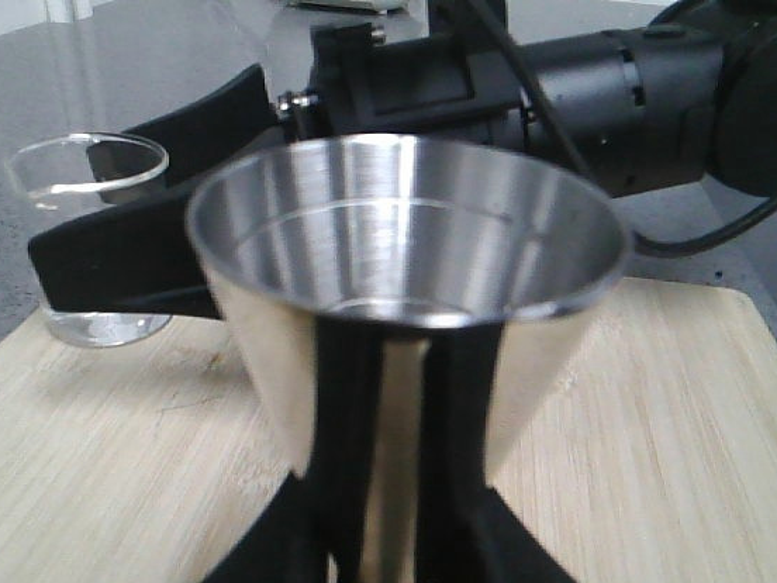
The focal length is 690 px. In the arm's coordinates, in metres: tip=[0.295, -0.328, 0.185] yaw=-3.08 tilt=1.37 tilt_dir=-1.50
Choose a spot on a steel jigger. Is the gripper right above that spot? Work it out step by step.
Steel jigger: at (407, 285)
Where the gripper would land: (385, 507)
Gap right in the image ≈ 0.001 m
Gap up in the image ≈ 0.005 m
Image right, in the arm's axes = (cos(yaw), sin(yaw)) = (cos(-3.08), sin(-3.08)) = (-0.998, -0.062)
Image up, in the arm's axes = (-sin(yaw), cos(yaw)) = (0.062, -0.998)
Move = gap right * image right + gap up * image up = 0.001 * (-0.998, -0.062) + 0.005 * (0.062, -0.998) = (-0.001, -0.005) m
Target = tip + move = (0.295, -0.328) + (-0.001, -0.005) = (0.294, -0.333) m
Length of the move = sqrt((-0.001)^2 + (-0.005)^2) = 0.005 m
Lined up (within 0.02 m)? 0.005 < 0.02, so yes
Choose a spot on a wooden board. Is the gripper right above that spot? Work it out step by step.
Wooden board: at (673, 472)
Where the gripper would land: (385, 507)
Gap right in the image ≈ 0.088 m
Gap up in the image ≈ 0.071 m
Image right, in the arm's axes = (cos(yaw), sin(yaw)) = (cos(-3.08), sin(-3.08)) = (-0.998, -0.062)
Image up, in the arm's axes = (-sin(yaw), cos(yaw)) = (0.062, -0.998)
Move = gap right * image right + gap up * image up = 0.088 * (-0.998, -0.062) + 0.071 * (0.062, -0.998) = (-0.083, -0.076) m
Target = tip + move = (0.295, -0.328) + (-0.083, -0.076) = (0.212, -0.404) m
Length of the move = sqrt((-0.083)^2 + (-0.076)^2) = 0.113 m
Lined up (within 0.02 m)? 0.113 >= 0.02, so no
